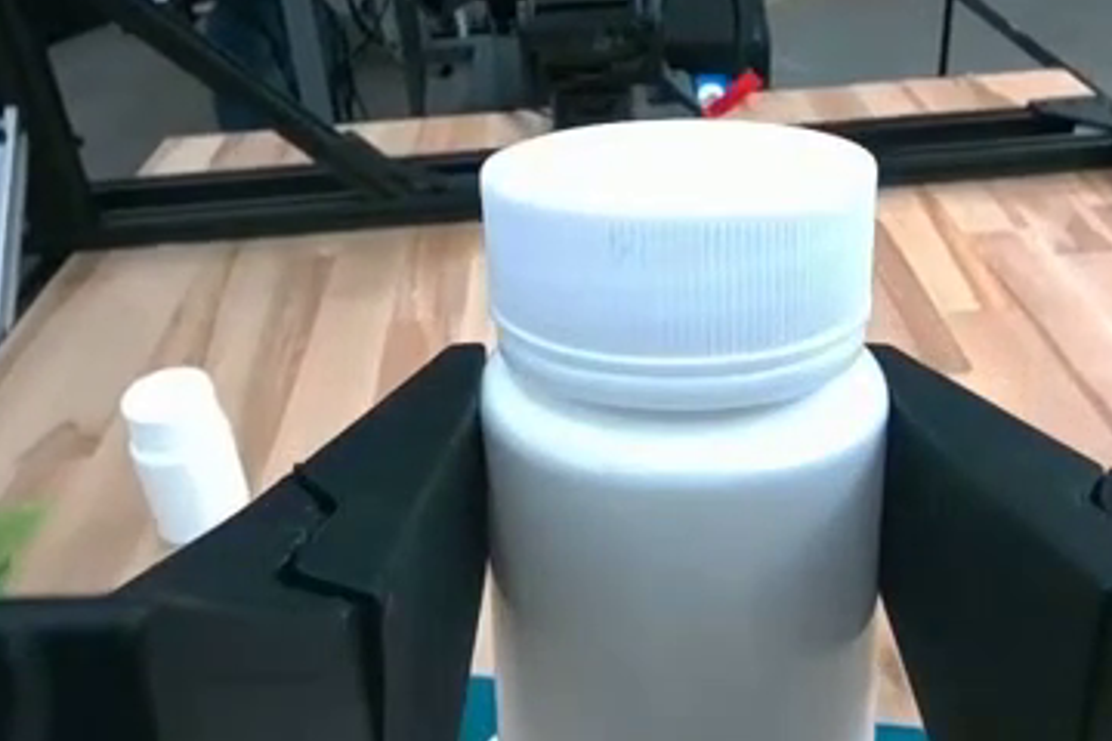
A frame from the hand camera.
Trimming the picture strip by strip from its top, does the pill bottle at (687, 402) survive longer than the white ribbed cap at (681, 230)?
yes

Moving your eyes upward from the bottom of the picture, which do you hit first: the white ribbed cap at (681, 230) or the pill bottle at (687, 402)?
the pill bottle

